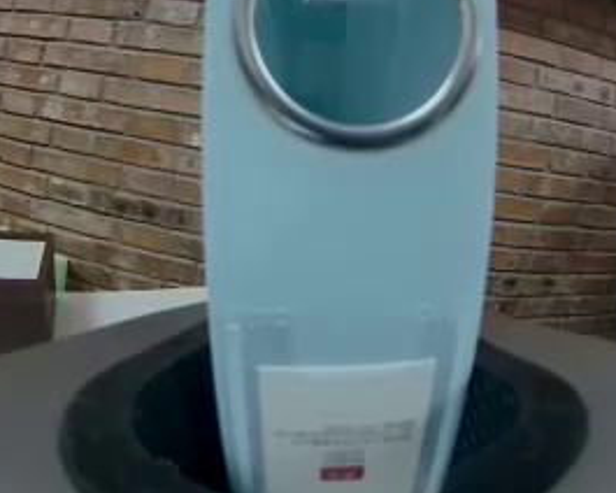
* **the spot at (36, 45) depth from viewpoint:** 56 centimetres
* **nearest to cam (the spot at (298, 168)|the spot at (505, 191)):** The spot at (298, 168)
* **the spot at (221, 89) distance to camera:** 5 centimetres
